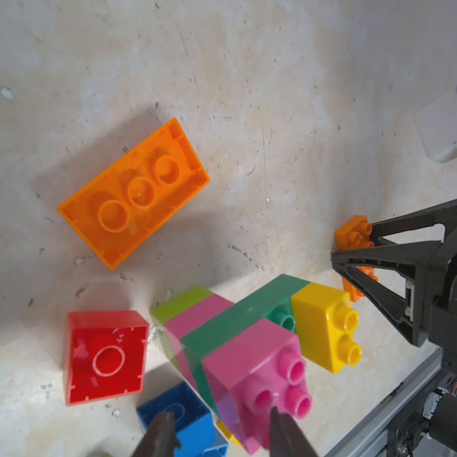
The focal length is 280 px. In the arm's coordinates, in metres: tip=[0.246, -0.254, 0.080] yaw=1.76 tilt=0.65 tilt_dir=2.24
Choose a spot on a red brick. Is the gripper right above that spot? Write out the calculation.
Red brick: pixel (106, 358)
Going straight down, the gripper lands at: (144, 343)
Error right in the picture ≈ -0.023 m
Error up in the picture ≈ 0.007 m (measured in the arm's xy plane; from this camera angle, the point appears below the landing spot)
Picture right, in the arm's axes = (cos(yaw), sin(yaw)) = (cos(1.76), sin(1.76)) = (-0.188, 0.982)
Picture up, in the arm's axes = (-sin(yaw), cos(yaw)) = (-0.982, -0.188)
Move = error right × picture right + error up × picture up = -0.023 × (-0.188, 0.982) + 0.007 × (-0.982, -0.188) = (-0.003, -0.024) m
Goal = tip + move = (0.246, -0.254) + (-0.003, -0.024) = (0.243, -0.278) m
Length of the move = √((-0.003)² + (-0.024)²) = 0.024 m
Lined up (within 0.02 m)? 0.024 ≥ 0.02, so no
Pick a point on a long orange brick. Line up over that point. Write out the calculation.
Long orange brick: pixel (135, 194)
Going straight down, the gripper lands at: (144, 343)
Error right in the picture ≈ -0.005 m
Error up in the picture ≈ 0.072 m
Picture right, in the arm's axes = (cos(yaw), sin(yaw)) = (cos(1.76), sin(1.76)) = (-0.188, 0.982)
Picture up, in the arm's axes = (-sin(yaw), cos(yaw)) = (-0.982, -0.188)
Move = error right × picture right + error up × picture up = -0.005 × (-0.188, 0.982) + 0.072 × (-0.982, -0.188) = (-0.070, -0.018) m
Goal = tip + move = (0.246, -0.254) + (-0.070, -0.018) = (0.176, -0.272) m
Length of the move = √((-0.070)² + (-0.018)²) = 0.072 m
Already lined up (within 0.02 m)? 0.072 ≥ 0.02, so no
